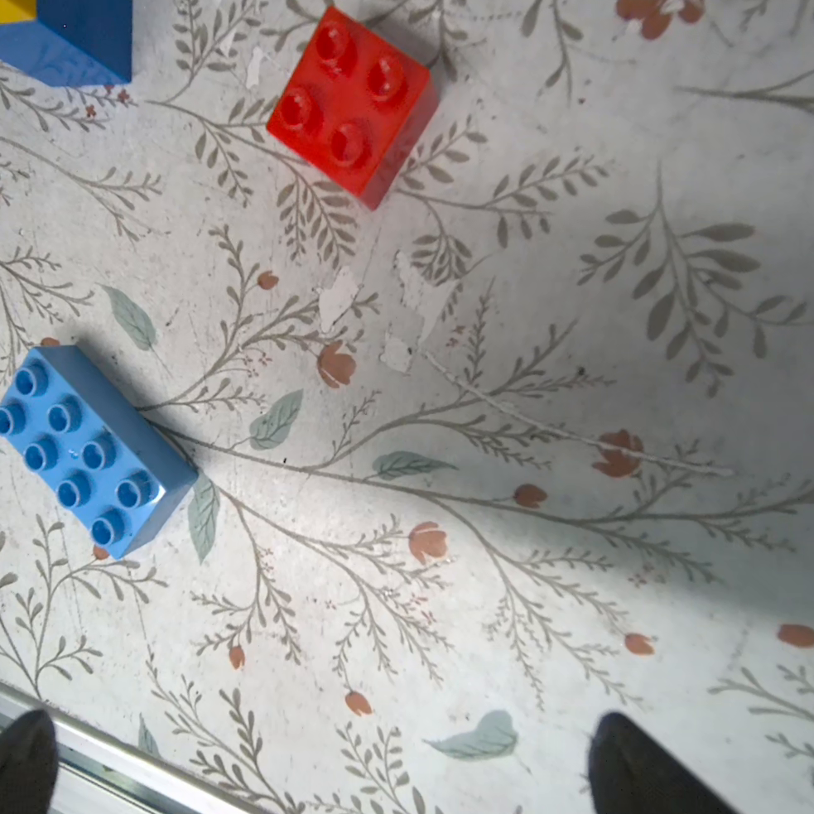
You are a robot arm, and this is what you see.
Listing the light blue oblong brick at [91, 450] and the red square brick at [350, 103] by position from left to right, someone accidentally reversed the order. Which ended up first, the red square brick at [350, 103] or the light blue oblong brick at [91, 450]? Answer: the red square brick
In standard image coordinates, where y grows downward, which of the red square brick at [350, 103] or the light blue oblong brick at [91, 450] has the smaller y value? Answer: the red square brick
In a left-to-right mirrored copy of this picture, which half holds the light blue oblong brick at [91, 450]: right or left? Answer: right
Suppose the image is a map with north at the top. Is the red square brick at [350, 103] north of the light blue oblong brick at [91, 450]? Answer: yes
